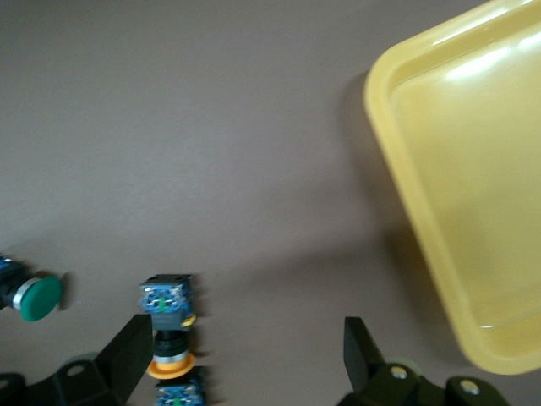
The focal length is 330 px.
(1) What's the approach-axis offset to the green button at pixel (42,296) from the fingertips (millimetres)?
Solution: Something like 112 millimetres.
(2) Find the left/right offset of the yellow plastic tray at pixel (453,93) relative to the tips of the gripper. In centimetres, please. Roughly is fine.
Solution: That's 15 centimetres to the right.
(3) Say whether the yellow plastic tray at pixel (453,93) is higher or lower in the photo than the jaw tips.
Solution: In the photo, the yellow plastic tray at pixel (453,93) appears higher than the jaw tips.
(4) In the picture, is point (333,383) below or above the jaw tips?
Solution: Point (333,383) appears below the jaw tips in the picture.
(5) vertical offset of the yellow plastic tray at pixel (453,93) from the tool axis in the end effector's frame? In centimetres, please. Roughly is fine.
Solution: Move the gripper 14 centimetres up.
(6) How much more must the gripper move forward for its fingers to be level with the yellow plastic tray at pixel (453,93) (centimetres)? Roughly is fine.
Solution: Roughly 11 centimetres.
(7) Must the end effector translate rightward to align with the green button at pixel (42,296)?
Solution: No.
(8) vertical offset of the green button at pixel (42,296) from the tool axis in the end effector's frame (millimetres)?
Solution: Shift 32 millimetres down.
